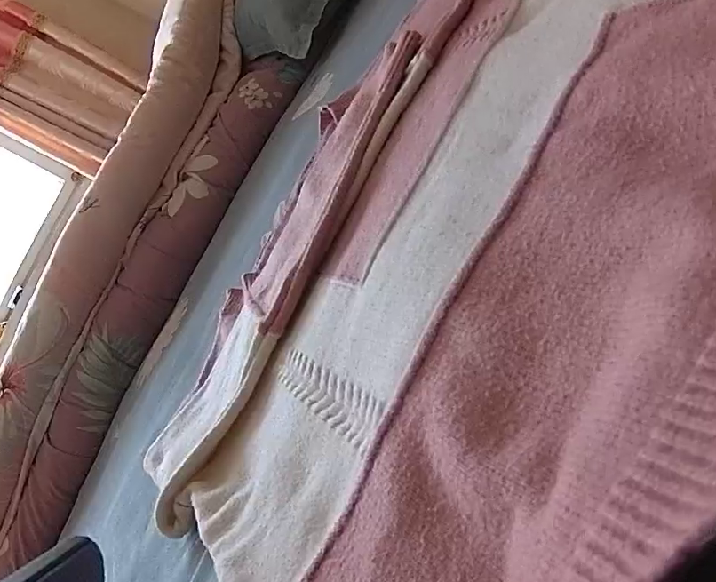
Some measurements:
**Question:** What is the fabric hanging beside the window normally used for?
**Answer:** It is normally used to block light and give privacy.

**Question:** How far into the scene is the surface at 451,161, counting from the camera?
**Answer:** 0.305 meters

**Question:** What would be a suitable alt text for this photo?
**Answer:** A pink and cream knitted garment lies on a bed beside folded floral bedding, near a bright window.

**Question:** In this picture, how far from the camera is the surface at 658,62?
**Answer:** 0.196 meters

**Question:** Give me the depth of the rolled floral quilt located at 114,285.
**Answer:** 1.022 meters

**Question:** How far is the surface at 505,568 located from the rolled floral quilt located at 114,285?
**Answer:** 0.978 meters

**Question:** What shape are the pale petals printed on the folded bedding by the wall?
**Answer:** Rounded, elongated ovals

